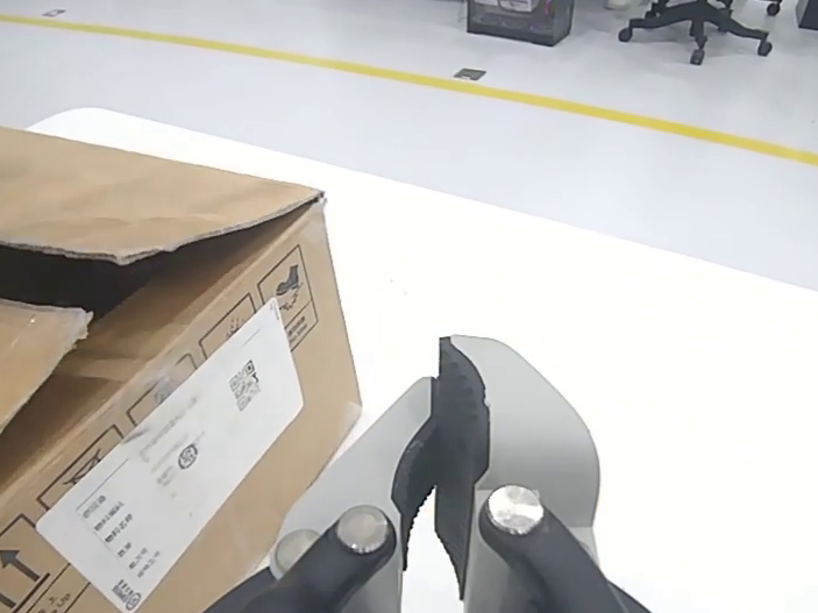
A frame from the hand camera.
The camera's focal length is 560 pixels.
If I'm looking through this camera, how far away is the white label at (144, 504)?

21.3 cm

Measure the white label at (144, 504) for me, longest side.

12.3 cm

